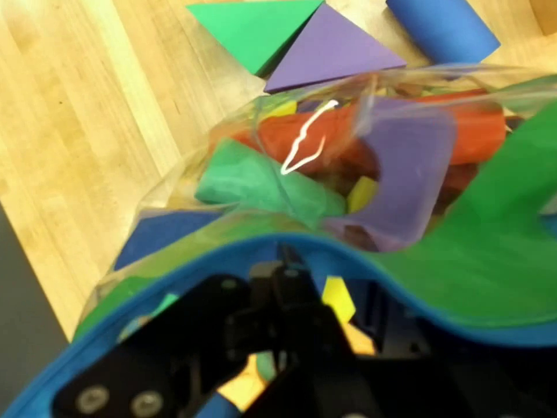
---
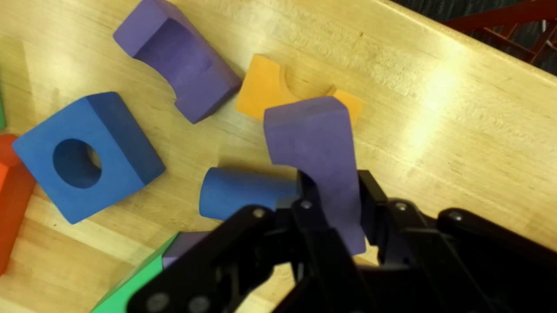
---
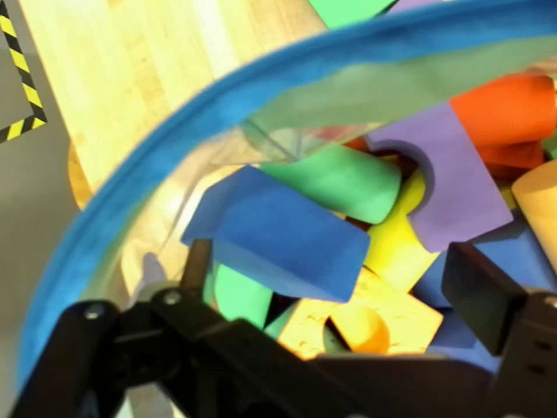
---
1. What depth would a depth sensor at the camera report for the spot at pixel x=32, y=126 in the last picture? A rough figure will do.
~163 cm.
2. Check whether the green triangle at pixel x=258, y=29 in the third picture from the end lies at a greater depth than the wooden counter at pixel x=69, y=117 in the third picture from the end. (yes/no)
No.
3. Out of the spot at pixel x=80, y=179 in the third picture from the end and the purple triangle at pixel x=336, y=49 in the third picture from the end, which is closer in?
The purple triangle at pixel x=336, y=49 in the third picture from the end.
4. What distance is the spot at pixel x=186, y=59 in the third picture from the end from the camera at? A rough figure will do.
~36 cm.
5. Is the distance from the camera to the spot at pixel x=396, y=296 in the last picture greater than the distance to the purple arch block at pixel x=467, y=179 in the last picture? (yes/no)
Yes.
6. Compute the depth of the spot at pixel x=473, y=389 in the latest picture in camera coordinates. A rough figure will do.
~9 cm.
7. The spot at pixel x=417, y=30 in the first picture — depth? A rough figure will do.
~31 cm.
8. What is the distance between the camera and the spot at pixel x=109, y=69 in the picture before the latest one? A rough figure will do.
~25 cm.
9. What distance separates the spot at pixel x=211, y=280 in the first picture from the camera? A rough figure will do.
~12 cm.
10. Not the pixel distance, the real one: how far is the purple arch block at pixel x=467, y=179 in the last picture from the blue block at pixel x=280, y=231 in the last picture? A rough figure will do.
~9 cm.
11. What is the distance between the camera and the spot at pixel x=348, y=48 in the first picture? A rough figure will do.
~30 cm.
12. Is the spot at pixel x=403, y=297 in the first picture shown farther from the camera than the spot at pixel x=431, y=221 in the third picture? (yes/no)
No.
